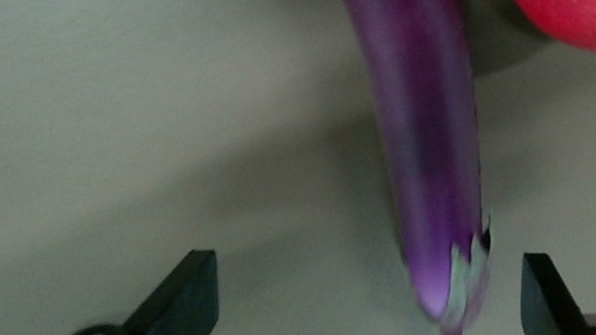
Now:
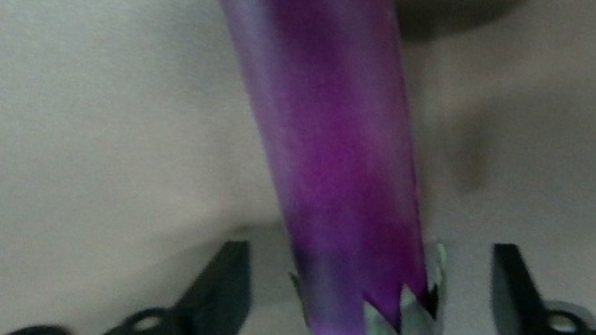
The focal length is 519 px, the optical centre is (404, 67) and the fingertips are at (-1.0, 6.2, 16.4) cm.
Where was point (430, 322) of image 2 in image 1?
[485, 257]
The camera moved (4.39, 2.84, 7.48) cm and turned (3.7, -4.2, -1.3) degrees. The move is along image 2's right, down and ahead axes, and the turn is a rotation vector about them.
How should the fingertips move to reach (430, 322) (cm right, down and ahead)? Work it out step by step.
In image 1: (485, 257)
Lens distortion: small
Without the rotation = (485, 257) rotated by (-3.7, 4.2, 1.3) degrees = (522, 301)
Shift in x = 522 - 430 = 92 px
Pixels from centre = 522 - 404 = 118 px
Depth = (focal length * move right - pixels from centre * move ahead) / shift = (519 * 4.39 - 118 * 7.48) / 92 = (2278.41 - 882.64) / 92 = 1395.77 / 92 = 15.2 cm
Right of the camera = (x - centre x) * depth / focal length = (430 - 404) * 15.2 / 519 = 0.8 cm
Down from the camera = (y - centre y) * depth / focal length = (322 - 67) * 15.2 / 519 = 7.5 cm
Offset = (right, down, depth) - fingertips = (0.8, 7.5, 15.2) - (-1.0, 6.2, 16.4) = (1.8, 1.3, -1.2) cm
Is that point where the fingertips would close? maybe
